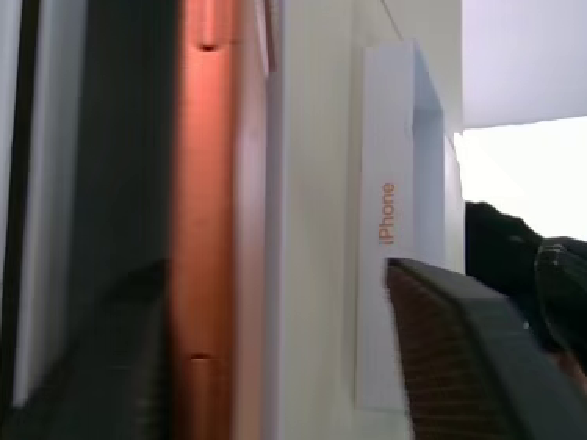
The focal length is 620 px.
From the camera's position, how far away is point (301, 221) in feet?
0.76

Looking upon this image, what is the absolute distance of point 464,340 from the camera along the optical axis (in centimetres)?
7.3

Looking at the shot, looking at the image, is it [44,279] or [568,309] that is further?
[568,309]

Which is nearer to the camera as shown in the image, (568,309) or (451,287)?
(451,287)

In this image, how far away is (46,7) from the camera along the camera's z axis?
0.296ft

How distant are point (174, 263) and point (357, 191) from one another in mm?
230

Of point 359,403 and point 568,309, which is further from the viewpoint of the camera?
point 359,403

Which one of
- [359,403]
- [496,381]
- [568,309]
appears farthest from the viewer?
[359,403]

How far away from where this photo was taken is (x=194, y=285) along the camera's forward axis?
0.07 meters

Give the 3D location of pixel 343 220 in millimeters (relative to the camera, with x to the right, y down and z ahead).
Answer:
(22, 0, 278)

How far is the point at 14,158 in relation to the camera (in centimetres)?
8.6

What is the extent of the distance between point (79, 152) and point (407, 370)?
0.06 metres

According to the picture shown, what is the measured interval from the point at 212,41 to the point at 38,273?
1.60 inches

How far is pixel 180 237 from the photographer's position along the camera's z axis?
75 millimetres

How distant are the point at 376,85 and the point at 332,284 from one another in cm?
11.1

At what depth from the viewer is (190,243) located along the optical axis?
74 mm

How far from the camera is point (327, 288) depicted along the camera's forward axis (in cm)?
25.5

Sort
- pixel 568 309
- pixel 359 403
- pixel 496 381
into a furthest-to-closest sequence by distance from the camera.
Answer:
1. pixel 359 403
2. pixel 568 309
3. pixel 496 381

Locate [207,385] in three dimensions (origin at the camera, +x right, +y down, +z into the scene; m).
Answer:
(-0.010, 0.019, 0.071)

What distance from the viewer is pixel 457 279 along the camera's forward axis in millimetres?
92

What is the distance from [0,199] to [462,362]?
65 mm

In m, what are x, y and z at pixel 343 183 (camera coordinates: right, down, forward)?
(0.022, -0.016, 0.280)

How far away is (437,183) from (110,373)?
334 millimetres
